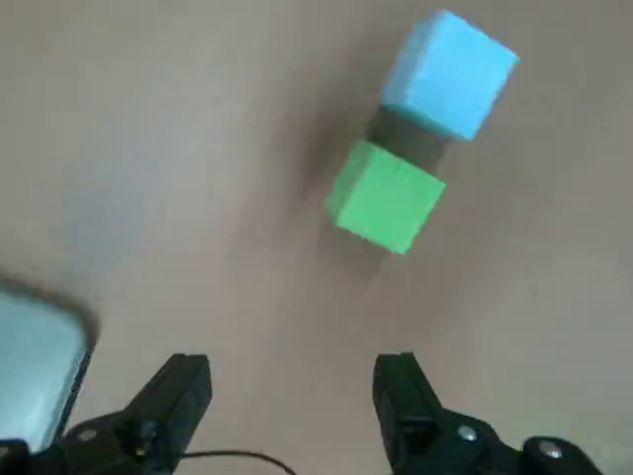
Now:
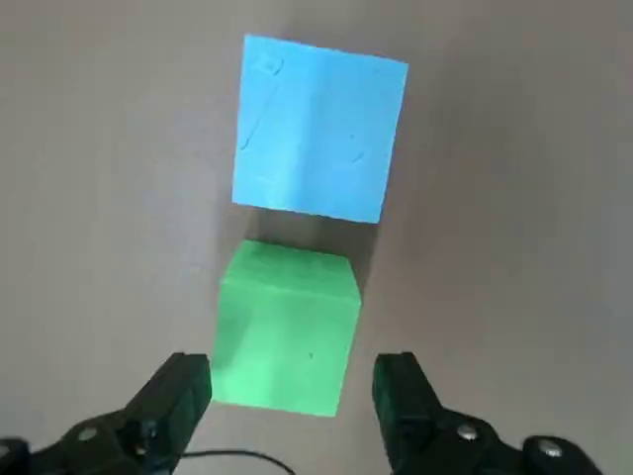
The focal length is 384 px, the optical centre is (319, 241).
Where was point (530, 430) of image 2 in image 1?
[486, 321]
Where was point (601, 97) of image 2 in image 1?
[590, 117]
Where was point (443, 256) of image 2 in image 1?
[475, 188]
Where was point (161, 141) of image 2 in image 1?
[338, 55]
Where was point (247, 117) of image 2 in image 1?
[432, 57]
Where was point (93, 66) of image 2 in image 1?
out of view
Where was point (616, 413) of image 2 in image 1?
[536, 321]
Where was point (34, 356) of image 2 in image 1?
[189, 178]
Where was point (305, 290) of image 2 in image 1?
[419, 169]
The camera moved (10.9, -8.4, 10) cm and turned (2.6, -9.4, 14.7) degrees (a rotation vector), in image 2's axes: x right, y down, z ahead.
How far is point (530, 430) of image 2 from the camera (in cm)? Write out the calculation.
Same point in image 1: (486, 321)
Lens distortion: small
Without the rotation = (486, 321) rotated by (-2.6, 9.4, -14.7) degrees = (588, 289)
Disparity in y = 289 - 430 = -141 px
Pixels from centre = 289 - 241 = 48 px
Depth = (focal length * move down - pixels from centre * move ahead) / disparity = (384 * (-8.4) - 48 * 10) / (-141) = (-3225.6 - 480) / (-141) = -3705.6 / (-141) = 26.3 cm
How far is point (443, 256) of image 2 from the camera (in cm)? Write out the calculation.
Same point in image 1: (475, 188)
Lens distortion: small
Without the rotation = (475, 188) rotated by (-2.6, 9.4, -14.7) degrees = (534, 153)
Disparity in y = 153 - 256 = -103 px
Pixels from centre = 153 - 241 = -88 px
Depth = (focal length * move down - pixels from centre * move ahead) / disparity = (384 * (-8.4) - (-88) * 10) / (-103) = (-3225.6 - (-880)) / (-103) = -2345.6 / (-103) = 22.8 cm
